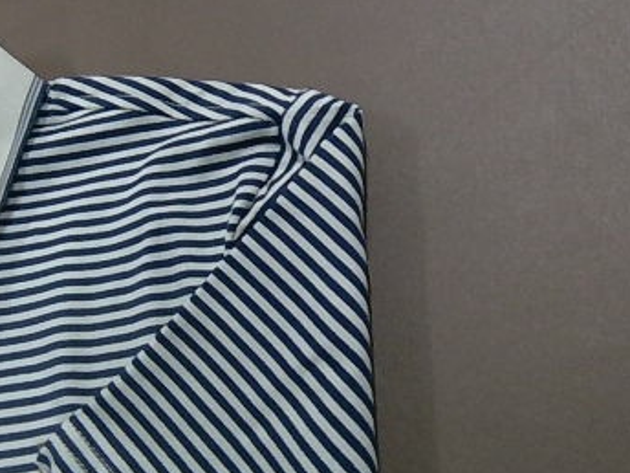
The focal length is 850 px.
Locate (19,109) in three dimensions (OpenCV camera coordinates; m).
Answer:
(-0.121, -0.052, 0.351)

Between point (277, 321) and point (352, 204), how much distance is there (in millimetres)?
48

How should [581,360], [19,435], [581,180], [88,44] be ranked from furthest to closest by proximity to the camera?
[88,44] > [19,435] > [581,180] > [581,360]

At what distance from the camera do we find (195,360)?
29.7 cm

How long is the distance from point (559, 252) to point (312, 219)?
0.084 metres

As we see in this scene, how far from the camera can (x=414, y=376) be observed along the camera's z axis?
276 mm

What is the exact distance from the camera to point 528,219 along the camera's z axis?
0.284 m

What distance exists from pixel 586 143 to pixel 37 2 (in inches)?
9.85

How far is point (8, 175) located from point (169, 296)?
0.090 m

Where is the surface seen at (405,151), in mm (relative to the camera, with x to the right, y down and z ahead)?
(33, -31, 307)

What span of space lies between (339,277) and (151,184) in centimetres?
9.1

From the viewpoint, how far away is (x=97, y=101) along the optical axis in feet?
1.160

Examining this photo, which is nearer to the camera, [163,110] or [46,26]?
[163,110]

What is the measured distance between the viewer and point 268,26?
0.345m

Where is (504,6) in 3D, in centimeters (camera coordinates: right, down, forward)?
(6.9, -8.4, 31.6)

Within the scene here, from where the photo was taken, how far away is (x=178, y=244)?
0.318 meters

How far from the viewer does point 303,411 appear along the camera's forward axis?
275 mm

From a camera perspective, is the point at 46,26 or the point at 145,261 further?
the point at 46,26

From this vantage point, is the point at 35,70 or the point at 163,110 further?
the point at 35,70

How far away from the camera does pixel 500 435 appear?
26.1 centimetres

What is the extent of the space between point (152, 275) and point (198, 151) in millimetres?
51

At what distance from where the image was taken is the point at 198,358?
29.7 centimetres

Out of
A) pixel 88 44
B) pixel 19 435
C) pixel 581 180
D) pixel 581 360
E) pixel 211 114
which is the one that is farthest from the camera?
pixel 88 44
